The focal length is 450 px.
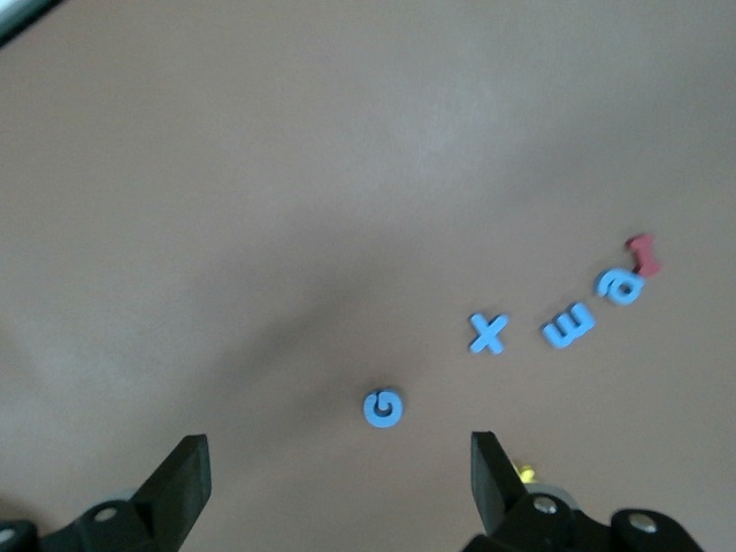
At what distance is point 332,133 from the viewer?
0.339 m

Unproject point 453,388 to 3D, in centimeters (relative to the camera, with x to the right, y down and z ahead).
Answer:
(7.0, 9.2, 37.2)

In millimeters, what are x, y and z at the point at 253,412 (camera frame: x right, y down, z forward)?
(-99, 114, 376)

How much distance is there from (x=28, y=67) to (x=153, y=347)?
0.763 ft

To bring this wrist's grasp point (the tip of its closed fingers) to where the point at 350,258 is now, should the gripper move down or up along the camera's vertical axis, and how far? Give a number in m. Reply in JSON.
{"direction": "up", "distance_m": 0.075}

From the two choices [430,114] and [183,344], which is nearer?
[430,114]

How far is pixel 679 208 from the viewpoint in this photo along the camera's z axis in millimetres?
347

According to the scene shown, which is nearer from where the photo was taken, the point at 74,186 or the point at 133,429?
the point at 74,186

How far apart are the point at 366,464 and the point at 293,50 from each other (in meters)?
0.339

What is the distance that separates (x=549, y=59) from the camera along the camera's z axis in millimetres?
330

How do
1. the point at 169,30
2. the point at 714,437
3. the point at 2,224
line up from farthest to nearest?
1. the point at 714,437
2. the point at 2,224
3. the point at 169,30

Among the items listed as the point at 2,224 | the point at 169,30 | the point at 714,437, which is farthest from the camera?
the point at 714,437

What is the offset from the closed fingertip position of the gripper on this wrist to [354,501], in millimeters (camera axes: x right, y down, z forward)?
(-3, 137, 225)

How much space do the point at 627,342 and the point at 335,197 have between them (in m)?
0.267

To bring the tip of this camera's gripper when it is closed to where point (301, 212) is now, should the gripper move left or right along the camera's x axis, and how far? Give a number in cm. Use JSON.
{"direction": "left", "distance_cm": 4.3}

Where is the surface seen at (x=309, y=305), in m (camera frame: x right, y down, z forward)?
(-0.049, 0.022, 0.361)

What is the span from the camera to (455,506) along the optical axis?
1.277ft

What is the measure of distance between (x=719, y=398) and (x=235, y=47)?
483 millimetres

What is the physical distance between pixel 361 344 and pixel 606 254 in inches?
8.24

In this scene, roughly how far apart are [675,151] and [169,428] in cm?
46.8

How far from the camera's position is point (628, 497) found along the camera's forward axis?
1.270ft

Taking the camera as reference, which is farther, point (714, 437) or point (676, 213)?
point (714, 437)

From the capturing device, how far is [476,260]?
35.4 cm

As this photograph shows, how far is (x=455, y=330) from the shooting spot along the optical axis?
36.4 centimetres

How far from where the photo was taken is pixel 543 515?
3.93 inches

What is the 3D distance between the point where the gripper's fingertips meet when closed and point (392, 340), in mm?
204

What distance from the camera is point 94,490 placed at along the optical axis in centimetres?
38.8
